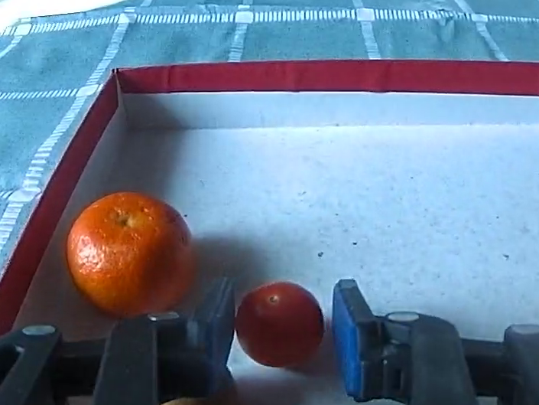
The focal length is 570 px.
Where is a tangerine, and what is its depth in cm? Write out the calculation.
Position in the image: (128, 251)
Edges: (65, 265), (193, 242)
Span in pixels = √((193 − 65)² + (265 − 242)²) = 130 px
Real span ≈ 4.3 cm
Distance from the camera = focal length × real span ÷ span in pixels = 570 × 4.3 ÷ 130 = 18.9 cm
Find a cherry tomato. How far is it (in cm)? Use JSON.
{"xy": [277, 324], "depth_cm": 14.4}
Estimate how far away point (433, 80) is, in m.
0.279
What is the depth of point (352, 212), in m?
0.233
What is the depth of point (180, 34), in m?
0.403
